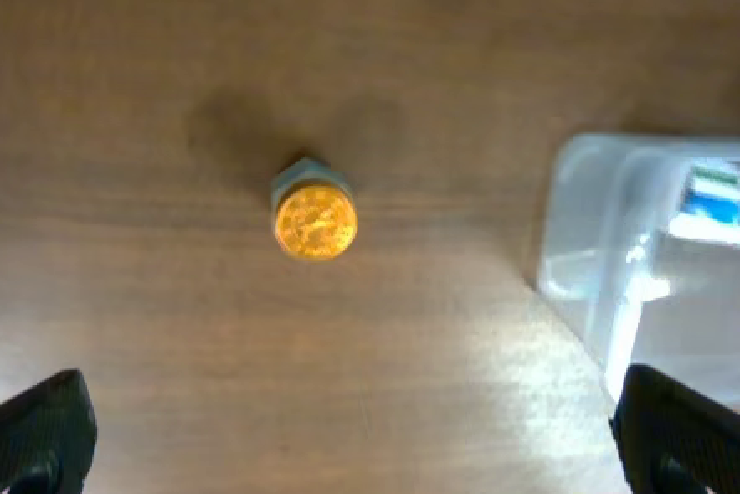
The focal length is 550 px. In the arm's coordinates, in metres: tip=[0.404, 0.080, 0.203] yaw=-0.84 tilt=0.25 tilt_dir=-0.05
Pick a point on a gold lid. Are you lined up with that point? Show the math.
Gold lid: pixel (315, 223)
Spot straight below the gripper: (294, 168)
Error right in the picture ≈ 0.008 m
Error up in the picture ≈ -0.022 m
Picture right, in the arm's axes = (cos(yaw), sin(yaw)) = (cos(-0.84), sin(-0.84)) = (0.667, -0.745)
Picture up, in the arm's axes = (-sin(yaw), cos(yaw)) = (0.745, 0.667)
Move = error right × picture right + error up × picture up = 0.008 × (0.667, -0.745) + (-0.022) × (0.745, 0.667) = (-0.011, -0.021) m
Goal = tip + move = (0.404, 0.080) + (-0.011, -0.021) = (0.393, 0.059) m
Distance to move = √((-0.011)² + (-0.021)²) = 0.024 m
Lined up (within 0.02 m)? 0.024 ≥ 0.02, so no
